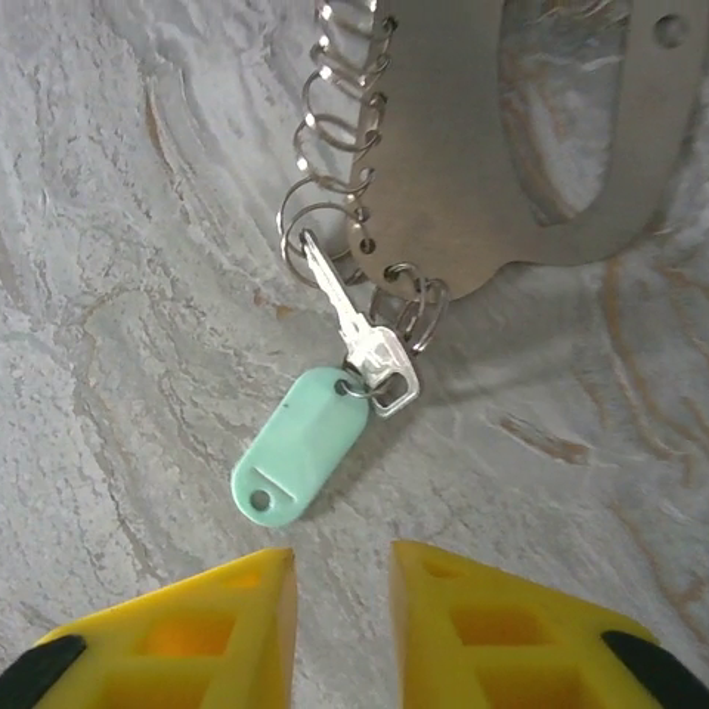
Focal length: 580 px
the key at 343,313 distance from viewpoint: 5.9 inches
the key at 343,313 vertical misalignment, end effector frame: up by 0.7 inches
